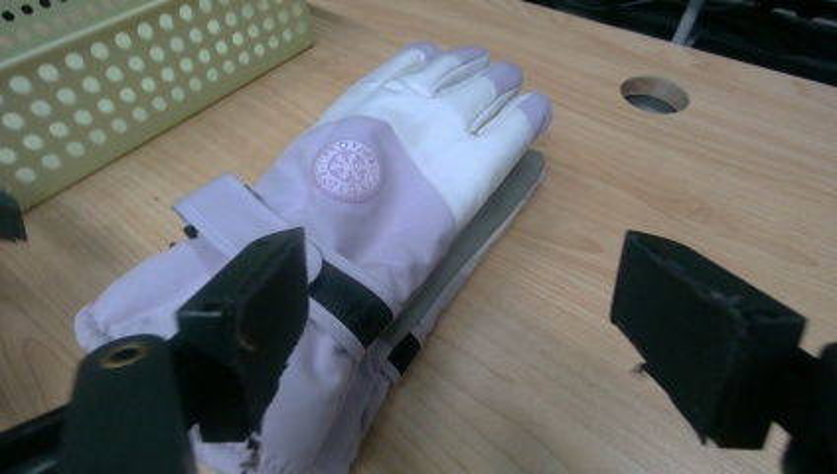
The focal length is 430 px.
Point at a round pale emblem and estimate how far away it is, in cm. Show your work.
Position in the image: (348, 170)
Edges: (314, 170), (380, 170)
Span in pixels = 380 - 314 = 66 px
Actual span ~ 2.7 cm
Depth = focal length * actual span / span in pixels = 430 * 2.7 / 66 = 17.6 cm
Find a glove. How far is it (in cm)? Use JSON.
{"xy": [395, 198], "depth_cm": 18.2}
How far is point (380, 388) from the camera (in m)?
0.180
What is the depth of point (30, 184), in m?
0.261
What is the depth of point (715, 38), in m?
1.463
